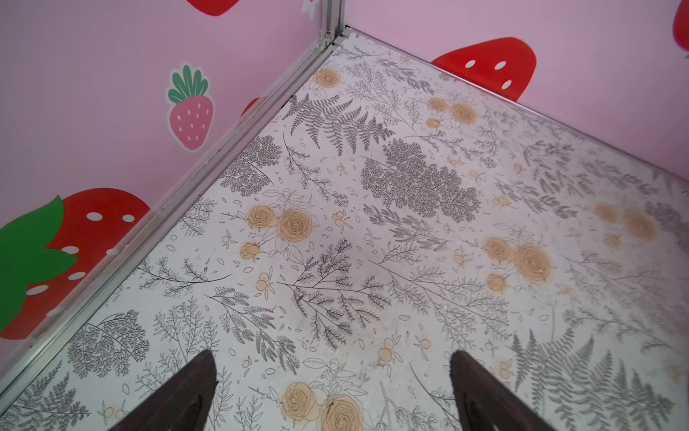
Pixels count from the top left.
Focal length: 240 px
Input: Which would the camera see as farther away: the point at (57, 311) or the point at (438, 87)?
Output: the point at (438, 87)
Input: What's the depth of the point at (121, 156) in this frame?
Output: 25.2 cm
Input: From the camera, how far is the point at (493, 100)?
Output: 38.7 cm
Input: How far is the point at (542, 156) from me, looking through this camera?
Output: 34.7 cm
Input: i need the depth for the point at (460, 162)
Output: 33.2 cm
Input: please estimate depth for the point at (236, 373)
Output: 21.9 cm
